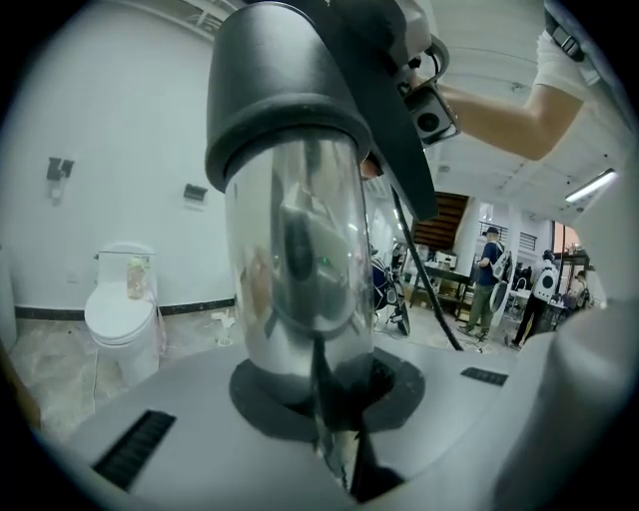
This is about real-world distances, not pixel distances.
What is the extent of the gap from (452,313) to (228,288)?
3862 mm

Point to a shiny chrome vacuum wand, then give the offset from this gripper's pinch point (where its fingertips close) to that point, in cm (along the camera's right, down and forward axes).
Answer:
(295,268), offset (-1.7, -4.8, -5.7)

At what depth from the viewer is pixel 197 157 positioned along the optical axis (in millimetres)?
863

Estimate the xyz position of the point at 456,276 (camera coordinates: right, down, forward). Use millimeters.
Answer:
(2468, 429, 2198)

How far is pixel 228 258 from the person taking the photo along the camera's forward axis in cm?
131.4

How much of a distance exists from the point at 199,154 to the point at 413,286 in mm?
3790

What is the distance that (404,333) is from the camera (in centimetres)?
156.6

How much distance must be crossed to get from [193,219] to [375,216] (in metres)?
4.828

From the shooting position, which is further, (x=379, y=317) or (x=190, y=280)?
(x=379, y=317)

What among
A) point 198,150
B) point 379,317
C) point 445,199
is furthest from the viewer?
point 445,199

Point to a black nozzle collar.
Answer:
(284, 94)

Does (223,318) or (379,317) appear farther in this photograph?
(379,317)

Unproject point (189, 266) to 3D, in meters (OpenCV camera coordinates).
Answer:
(-1.111, 0.113, 1.028)

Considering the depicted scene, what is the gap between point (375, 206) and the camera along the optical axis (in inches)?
182.23

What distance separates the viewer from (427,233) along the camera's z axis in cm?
396.9

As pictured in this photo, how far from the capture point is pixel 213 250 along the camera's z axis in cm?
117.9

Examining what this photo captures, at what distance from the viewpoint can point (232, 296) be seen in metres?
1.420

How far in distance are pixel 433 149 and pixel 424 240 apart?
2.907 m

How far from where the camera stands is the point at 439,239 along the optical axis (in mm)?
3709
